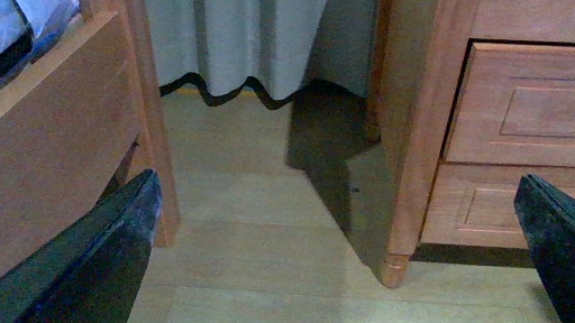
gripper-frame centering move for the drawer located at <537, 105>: right by 23.5 centimeters / down by 16.4 centimeters
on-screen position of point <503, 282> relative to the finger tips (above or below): below
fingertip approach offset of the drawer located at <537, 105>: 30.7 centimeters
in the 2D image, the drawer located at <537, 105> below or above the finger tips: above
